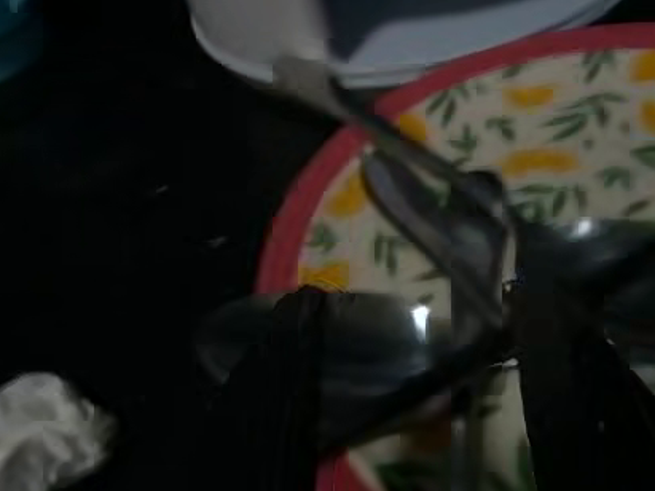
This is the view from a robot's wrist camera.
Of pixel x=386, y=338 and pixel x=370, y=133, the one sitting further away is pixel x=370, y=133.
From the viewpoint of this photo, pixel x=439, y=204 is 20.2 centimetres away.
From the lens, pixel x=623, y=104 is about 22.0 centimetres away.
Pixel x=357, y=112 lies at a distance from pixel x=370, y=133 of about 1.6 centimetres.
